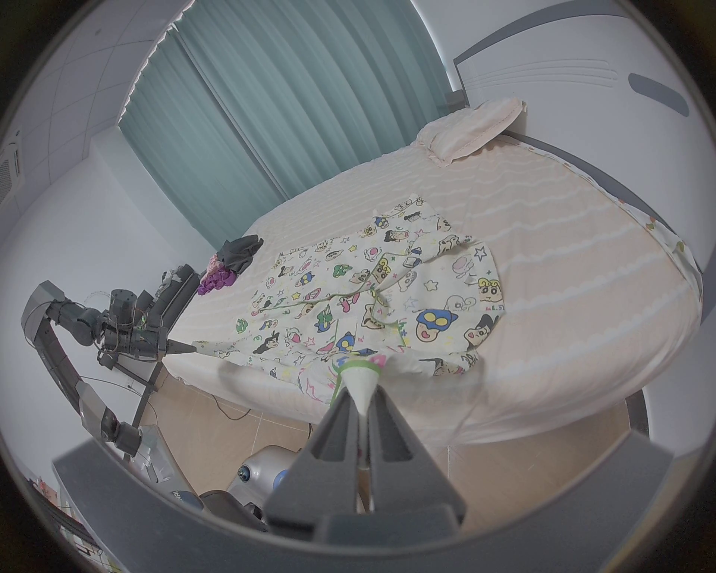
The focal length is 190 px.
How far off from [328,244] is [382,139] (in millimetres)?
1362

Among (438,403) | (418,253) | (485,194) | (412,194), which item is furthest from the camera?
(412,194)

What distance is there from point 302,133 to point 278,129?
0.220 meters

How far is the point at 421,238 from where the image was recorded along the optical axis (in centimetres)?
35.2

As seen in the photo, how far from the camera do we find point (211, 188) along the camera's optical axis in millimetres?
1661

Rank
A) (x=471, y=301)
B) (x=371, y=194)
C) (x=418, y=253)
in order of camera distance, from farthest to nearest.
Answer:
1. (x=371, y=194)
2. (x=418, y=253)
3. (x=471, y=301)

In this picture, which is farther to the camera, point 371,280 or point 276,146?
point 276,146

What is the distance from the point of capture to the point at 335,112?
1184mm

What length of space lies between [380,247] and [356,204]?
0.359 metres

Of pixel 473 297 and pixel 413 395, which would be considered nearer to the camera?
pixel 413 395

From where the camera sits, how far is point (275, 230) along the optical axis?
1.019 metres

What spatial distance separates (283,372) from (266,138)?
75.52 inches

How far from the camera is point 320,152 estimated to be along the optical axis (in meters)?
1.441

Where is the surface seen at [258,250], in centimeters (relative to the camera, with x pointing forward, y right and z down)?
(90.9, -50.5, -18.4)

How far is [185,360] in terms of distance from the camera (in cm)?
54.9

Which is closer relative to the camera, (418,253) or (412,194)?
(418,253)

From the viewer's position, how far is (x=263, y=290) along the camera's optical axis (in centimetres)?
57.0

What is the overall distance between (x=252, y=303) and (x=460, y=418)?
582 mm

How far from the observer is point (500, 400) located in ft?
0.547

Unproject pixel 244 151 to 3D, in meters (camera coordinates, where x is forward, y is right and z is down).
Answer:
(1.401, -1.051, -1.258)

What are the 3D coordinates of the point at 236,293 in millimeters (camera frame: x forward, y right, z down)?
(672, -466, 23)

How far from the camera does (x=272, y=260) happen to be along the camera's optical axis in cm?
70.3

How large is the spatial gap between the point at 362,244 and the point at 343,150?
1418mm
